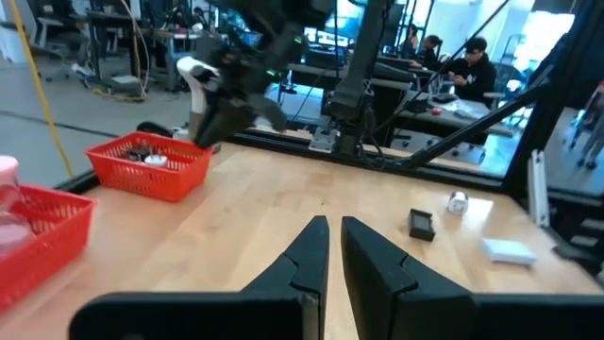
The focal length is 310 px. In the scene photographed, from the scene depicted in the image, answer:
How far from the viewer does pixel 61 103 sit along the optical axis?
324.5cm

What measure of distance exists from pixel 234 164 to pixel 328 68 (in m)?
0.60

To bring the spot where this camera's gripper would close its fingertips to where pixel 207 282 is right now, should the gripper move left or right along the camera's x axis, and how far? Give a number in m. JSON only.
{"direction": "left", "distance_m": 0.112}

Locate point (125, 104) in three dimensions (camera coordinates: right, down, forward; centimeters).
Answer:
(-207.8, -80.0, 353.6)

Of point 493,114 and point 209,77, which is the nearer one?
point 209,77

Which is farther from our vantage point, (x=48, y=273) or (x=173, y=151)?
(x=173, y=151)

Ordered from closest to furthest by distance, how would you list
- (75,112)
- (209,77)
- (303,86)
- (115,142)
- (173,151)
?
(209,77) < (115,142) < (173,151) < (303,86) < (75,112)

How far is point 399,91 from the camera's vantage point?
1019 millimetres

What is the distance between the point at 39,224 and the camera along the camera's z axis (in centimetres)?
33.6

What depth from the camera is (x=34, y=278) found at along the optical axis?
275mm

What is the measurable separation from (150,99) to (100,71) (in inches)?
27.12

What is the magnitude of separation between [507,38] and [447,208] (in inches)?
171.76

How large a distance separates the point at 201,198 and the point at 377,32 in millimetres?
449

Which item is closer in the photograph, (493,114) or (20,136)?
(493,114)

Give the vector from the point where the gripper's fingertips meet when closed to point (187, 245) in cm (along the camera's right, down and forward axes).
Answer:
(-15.1, 6.7, 25.7)

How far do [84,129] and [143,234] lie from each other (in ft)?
9.68

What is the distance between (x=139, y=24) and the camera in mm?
3659

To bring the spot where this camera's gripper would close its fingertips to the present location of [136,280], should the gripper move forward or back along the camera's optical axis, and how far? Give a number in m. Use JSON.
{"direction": "forward", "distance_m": 0.198}

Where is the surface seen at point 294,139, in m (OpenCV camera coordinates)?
(-0.023, -0.080, 0.729)

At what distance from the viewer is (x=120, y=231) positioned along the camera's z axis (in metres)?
0.37

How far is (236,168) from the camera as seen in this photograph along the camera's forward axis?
58.2 cm

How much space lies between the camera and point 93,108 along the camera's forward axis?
3.24m

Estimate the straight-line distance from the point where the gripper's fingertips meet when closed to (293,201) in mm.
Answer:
392

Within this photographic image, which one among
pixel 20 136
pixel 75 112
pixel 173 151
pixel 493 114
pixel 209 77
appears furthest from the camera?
pixel 75 112

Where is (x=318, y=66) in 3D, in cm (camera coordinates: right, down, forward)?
(4.9, -37.1, 106.6)

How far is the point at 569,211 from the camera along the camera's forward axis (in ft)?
2.07

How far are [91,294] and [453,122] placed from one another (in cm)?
97.6
